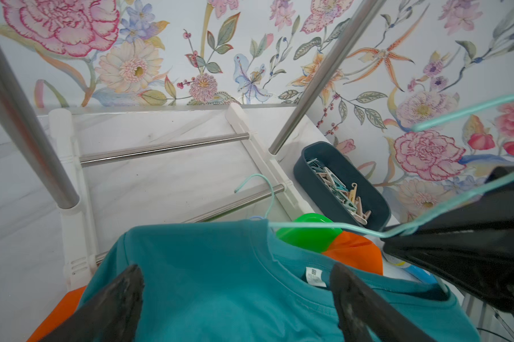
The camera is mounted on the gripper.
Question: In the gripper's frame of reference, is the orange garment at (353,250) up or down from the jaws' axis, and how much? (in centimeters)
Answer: Down by 16.4 cm.

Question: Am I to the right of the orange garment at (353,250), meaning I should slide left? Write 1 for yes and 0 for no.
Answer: 0

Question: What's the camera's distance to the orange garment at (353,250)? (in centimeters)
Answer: 30.9 cm.

